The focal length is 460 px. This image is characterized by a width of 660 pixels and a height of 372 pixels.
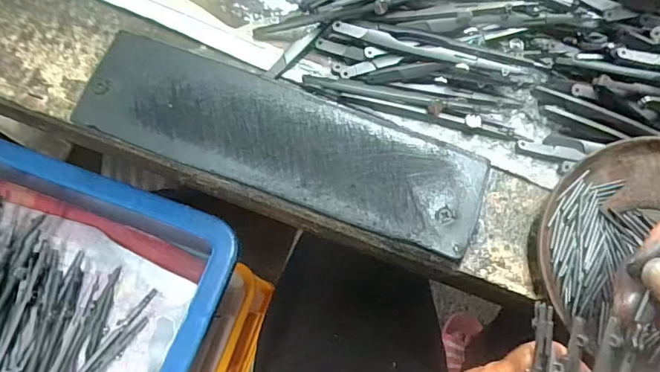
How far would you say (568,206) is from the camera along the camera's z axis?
9.07 inches

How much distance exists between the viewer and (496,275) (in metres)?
0.233

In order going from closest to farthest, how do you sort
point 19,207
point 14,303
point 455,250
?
point 455,250
point 14,303
point 19,207

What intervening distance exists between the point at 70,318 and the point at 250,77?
0.689ft

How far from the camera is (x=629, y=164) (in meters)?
0.236

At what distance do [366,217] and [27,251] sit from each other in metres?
0.249

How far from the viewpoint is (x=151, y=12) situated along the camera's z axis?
10.64 inches

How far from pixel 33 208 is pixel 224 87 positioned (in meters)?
0.201

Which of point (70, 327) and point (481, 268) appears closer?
point (481, 268)

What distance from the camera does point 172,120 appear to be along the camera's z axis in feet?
0.782

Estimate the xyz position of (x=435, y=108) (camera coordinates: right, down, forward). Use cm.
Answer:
(5.7, -4.2, 24.7)

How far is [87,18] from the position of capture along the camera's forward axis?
270mm

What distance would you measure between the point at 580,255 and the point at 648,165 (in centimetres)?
6.1

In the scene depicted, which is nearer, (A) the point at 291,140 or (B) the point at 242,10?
(A) the point at 291,140

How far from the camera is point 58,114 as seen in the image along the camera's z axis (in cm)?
25.0

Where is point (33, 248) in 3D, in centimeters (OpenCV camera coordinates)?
(-20.8, 4.4, 32.3)

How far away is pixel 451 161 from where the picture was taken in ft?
0.783

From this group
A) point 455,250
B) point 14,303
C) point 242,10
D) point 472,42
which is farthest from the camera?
point 14,303

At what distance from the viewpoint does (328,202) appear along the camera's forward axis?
0.229 meters

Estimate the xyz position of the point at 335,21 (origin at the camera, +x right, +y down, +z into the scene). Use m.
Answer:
(0.003, -0.091, 0.256)

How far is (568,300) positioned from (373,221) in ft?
0.331

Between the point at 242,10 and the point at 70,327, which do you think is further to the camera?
the point at 70,327

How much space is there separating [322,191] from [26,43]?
0.191 m
